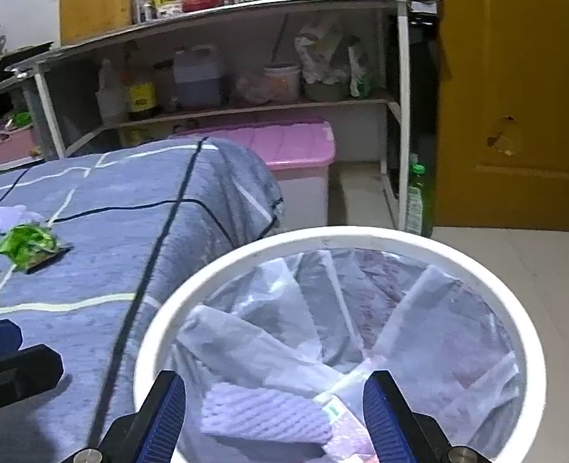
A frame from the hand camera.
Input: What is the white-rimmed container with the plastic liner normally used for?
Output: holding trash
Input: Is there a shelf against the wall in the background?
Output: Yes, there is a shelf with bottles and other items on it.
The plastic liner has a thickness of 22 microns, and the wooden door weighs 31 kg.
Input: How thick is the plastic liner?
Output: The plastic liner is 22 microns thick.
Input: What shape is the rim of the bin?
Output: round
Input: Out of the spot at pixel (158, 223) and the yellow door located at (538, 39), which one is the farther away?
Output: the yellow door located at (538, 39)
